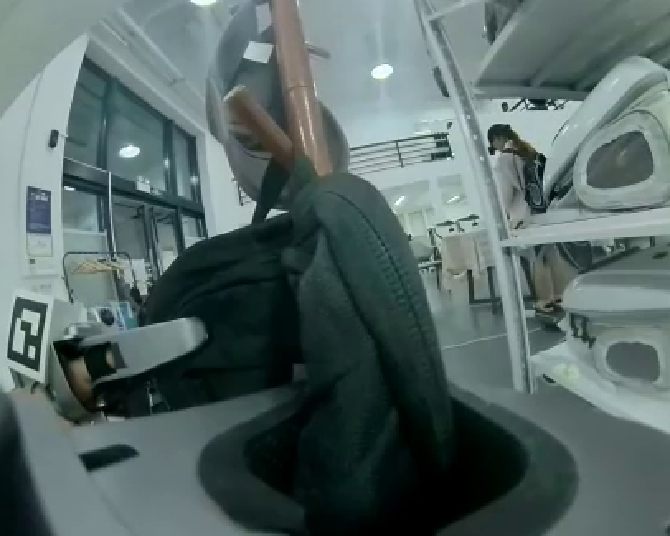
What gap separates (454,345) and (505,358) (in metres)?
0.43

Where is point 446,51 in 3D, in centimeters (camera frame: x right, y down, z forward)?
(27.7, -59.5, 49.6)

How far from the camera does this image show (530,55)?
35.4cm

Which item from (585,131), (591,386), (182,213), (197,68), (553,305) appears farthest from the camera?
(182,213)

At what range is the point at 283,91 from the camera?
0.697ft

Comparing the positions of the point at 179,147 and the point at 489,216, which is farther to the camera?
the point at 179,147

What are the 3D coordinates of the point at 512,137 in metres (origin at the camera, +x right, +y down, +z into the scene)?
(1.276, -0.979, 1.400)

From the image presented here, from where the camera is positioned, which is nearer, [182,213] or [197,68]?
[197,68]

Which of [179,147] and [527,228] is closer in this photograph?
[527,228]

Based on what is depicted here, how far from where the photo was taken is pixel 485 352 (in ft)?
4.47

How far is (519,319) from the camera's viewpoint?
517 millimetres

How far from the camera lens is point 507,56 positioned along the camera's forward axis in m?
0.37

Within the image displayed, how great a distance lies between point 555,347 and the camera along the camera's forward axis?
0.53 meters

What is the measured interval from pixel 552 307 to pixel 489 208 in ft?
5.21

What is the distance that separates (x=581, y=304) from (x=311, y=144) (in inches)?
25.58

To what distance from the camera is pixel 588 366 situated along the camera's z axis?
1.213ft

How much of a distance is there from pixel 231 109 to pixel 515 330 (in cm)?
69.8

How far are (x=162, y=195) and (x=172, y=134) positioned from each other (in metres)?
1.54

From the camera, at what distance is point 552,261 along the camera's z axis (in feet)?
4.66

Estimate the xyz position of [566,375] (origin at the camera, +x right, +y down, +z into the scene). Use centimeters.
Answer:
(52.7, 26.5, 40.2)

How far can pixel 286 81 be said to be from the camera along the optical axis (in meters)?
0.21

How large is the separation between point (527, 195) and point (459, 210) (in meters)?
4.00

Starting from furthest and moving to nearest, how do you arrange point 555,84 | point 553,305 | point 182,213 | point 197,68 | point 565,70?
point 182,213, point 197,68, point 553,305, point 555,84, point 565,70
